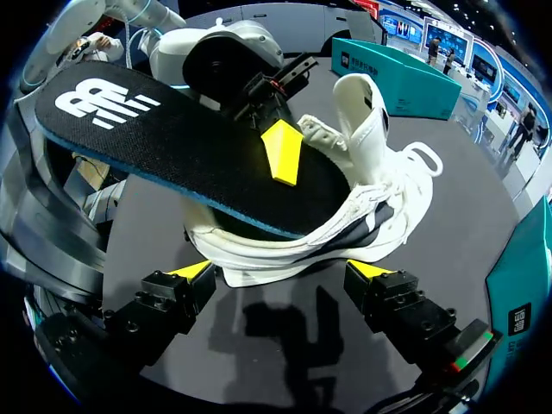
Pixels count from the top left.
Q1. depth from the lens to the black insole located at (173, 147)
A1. It's about 0.07 m away.

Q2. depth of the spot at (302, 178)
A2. It's about 0.13 m away.

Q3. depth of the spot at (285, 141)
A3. It's about 0.12 m away.

